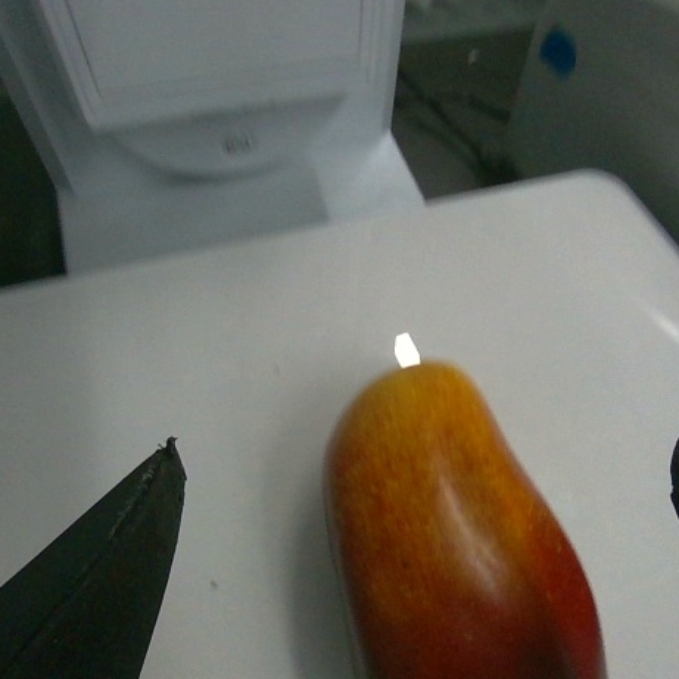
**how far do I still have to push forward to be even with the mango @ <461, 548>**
0.7 inches

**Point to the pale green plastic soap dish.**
Can't see any pale green plastic soap dish

